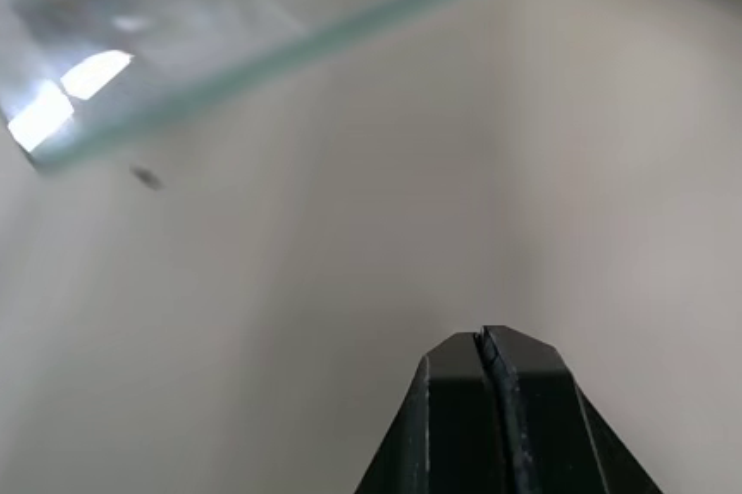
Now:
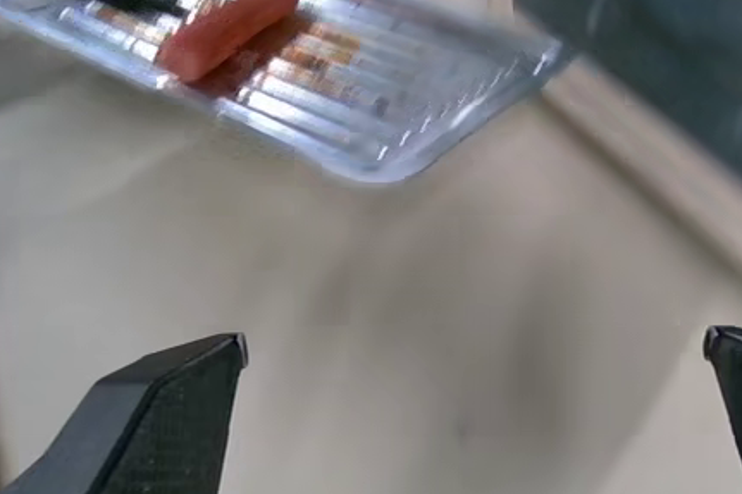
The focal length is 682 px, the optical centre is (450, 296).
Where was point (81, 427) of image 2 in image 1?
on the gripper
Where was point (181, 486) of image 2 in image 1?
on the gripper
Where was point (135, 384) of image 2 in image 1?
on the gripper
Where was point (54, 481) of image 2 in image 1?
on the gripper
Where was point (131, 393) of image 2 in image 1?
on the gripper
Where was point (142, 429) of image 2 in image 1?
on the gripper
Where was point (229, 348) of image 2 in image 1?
on the gripper
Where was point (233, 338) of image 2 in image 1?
on the gripper
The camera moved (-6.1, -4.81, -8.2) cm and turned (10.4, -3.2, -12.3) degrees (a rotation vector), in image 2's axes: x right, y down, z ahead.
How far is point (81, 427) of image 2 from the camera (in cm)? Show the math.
In image 1: it moves with the camera, so can't triangulate
Depth ≈ 6.8 cm
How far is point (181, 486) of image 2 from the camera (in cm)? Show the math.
In image 1: it moves with the camera, so can't triangulate
Depth ≈ 7.7 cm
